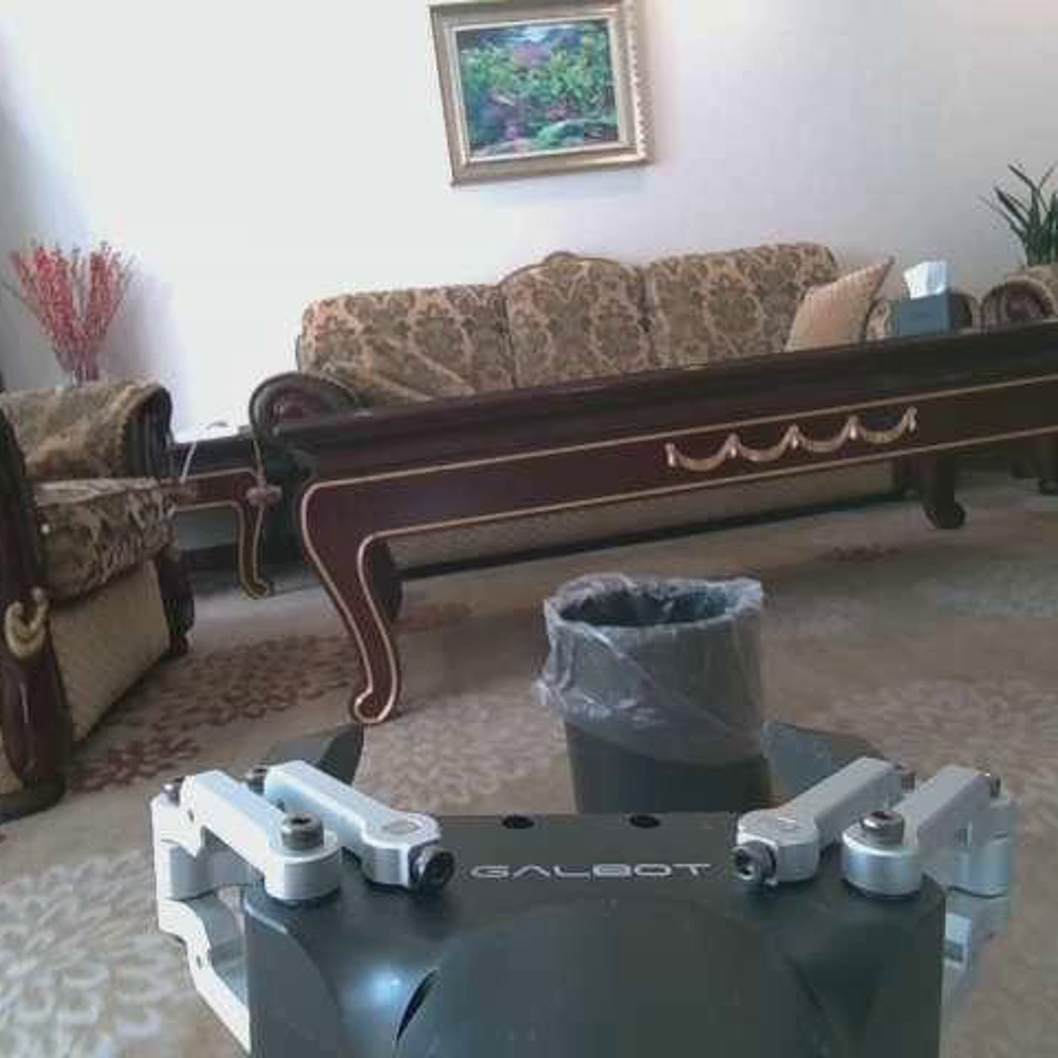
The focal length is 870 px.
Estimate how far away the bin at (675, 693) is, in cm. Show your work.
Physical size ≈ 22.8 cm
Edges: (538, 693), (763, 693)
Size in pixels = 763 - 538 = 225 px
Distance = focal length · physical size / size in pixels = 870 · 22.8 / 225 = 88.2 cm
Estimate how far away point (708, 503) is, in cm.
264.0
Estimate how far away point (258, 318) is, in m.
3.351
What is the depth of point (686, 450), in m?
1.449
